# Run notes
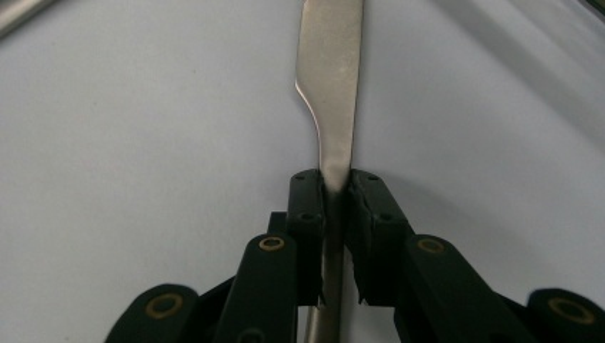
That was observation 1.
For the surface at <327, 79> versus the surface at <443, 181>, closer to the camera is the surface at <327, 79>.
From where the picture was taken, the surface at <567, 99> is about 10.4 centimetres away.
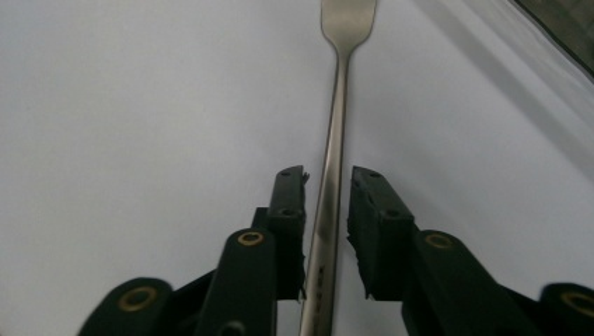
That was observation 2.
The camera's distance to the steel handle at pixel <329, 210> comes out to 11.5 centimetres.
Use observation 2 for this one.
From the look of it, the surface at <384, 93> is 13.2 centimetres from the camera.
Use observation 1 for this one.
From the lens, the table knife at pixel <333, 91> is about 8.7 centimetres away.
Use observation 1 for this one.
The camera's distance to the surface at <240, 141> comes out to 10.9 centimetres.
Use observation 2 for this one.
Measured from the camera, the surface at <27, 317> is 13.2 centimetres away.
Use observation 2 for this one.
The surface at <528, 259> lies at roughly 12.7 centimetres from the camera.
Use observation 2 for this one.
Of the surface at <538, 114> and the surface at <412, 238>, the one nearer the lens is the surface at <412, 238>.
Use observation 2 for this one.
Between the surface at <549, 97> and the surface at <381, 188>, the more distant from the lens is the surface at <549, 97>.
